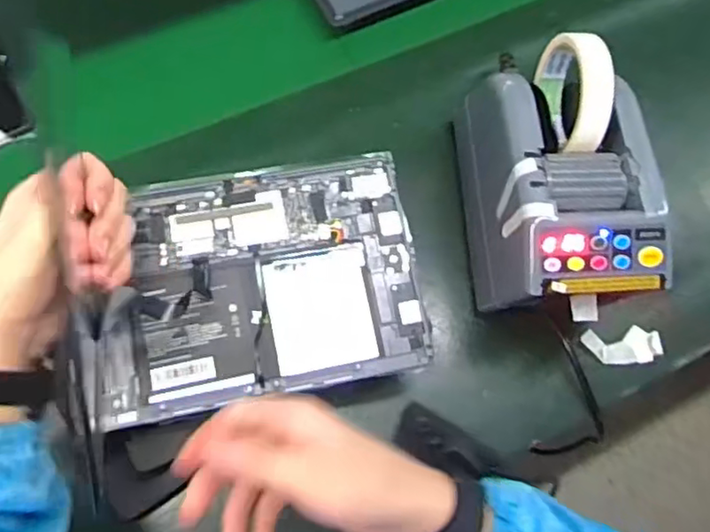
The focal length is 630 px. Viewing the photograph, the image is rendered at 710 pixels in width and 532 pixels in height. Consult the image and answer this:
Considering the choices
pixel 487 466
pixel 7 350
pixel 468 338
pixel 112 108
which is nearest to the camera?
pixel 7 350

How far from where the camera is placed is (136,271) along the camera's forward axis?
45.6 centimetres

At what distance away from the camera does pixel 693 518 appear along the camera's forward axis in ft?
4.041

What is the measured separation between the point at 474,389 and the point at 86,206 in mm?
349

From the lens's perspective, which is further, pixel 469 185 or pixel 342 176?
pixel 469 185

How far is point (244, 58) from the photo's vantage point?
0.640m

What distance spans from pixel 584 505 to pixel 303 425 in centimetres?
105.0

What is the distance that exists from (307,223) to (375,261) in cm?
6.0

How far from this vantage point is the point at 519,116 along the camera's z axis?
0.473 meters

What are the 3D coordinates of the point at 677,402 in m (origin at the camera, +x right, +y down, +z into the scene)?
(0.639, 0.270, 1.240)

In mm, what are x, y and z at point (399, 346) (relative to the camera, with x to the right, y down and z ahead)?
(33, 60, 469)

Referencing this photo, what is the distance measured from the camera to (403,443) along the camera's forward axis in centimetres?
42.6

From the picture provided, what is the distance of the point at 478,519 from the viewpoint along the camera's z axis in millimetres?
370

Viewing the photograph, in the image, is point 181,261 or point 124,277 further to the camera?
point 181,261

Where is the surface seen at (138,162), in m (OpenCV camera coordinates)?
(-0.196, -0.094, 0.569)

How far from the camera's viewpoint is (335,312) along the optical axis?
582 millimetres

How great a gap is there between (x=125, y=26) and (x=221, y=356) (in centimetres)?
44.6

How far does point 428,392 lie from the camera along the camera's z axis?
0.566m

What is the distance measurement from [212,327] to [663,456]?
1124 mm

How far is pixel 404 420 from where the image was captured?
433mm

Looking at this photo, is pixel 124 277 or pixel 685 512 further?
pixel 685 512

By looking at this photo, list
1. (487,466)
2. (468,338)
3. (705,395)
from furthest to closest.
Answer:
(705,395) > (468,338) > (487,466)

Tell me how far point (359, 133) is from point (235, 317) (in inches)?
9.13
